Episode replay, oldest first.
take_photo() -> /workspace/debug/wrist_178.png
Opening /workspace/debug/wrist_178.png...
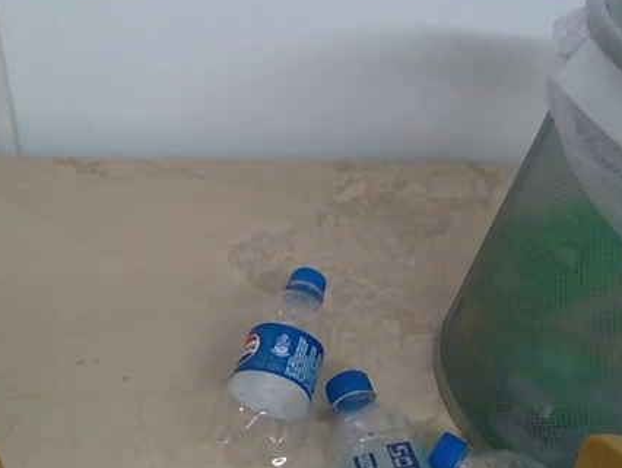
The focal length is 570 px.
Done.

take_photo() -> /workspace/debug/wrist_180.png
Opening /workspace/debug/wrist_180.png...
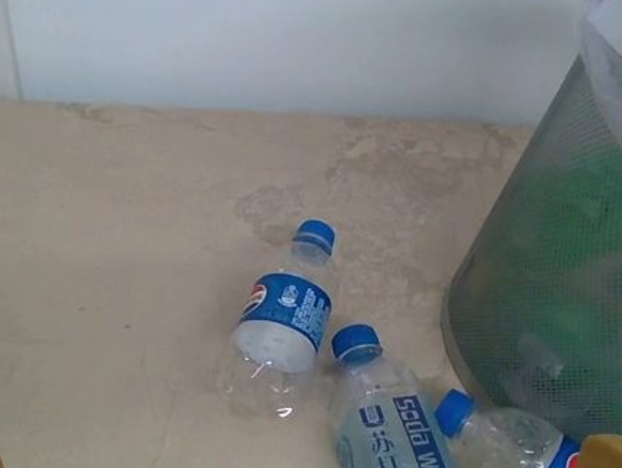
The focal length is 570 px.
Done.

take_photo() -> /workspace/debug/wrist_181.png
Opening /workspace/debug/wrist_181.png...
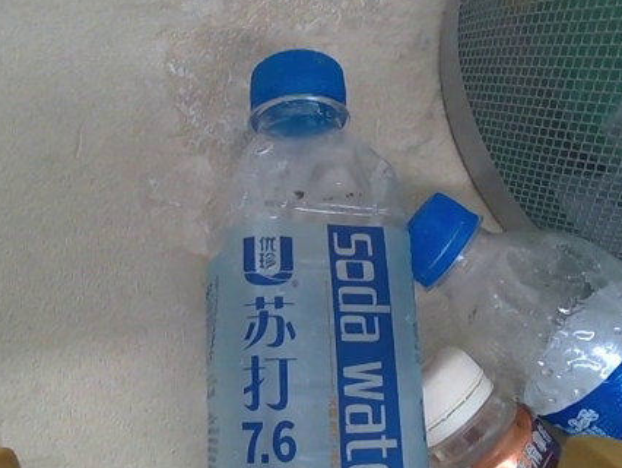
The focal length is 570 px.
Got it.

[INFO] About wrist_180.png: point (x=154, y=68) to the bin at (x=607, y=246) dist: 0.446 m
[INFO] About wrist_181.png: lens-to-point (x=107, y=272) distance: 0.186 m
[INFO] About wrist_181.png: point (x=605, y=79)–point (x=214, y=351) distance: 0.138 m
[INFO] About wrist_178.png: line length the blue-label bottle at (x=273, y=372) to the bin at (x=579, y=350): 0.181 m
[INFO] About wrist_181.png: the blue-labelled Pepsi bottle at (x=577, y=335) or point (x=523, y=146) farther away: point (x=523, y=146)
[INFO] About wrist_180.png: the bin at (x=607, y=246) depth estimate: 0.302 m
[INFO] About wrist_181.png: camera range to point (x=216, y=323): 0.154 m
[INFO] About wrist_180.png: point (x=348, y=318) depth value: 0.447 m
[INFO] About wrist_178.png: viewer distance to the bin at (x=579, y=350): 0.320 m
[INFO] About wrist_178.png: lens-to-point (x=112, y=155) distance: 0.606 m
